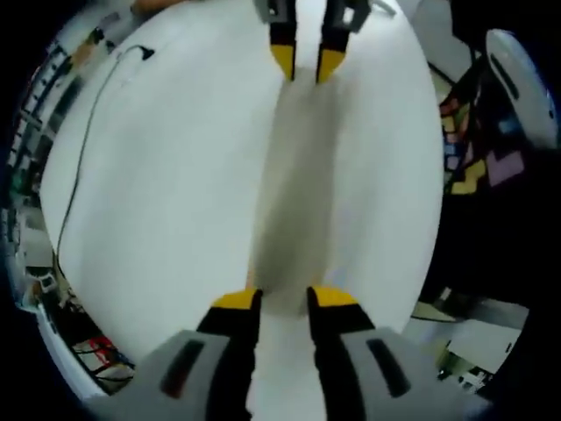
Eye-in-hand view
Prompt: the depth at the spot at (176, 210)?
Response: Approx. 16.1 cm.

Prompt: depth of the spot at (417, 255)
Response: Approx. 15.2 cm.

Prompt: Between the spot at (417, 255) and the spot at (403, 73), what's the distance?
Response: Approx. 28.5 cm.

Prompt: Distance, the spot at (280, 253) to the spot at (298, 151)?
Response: Approx. 8.8 cm.

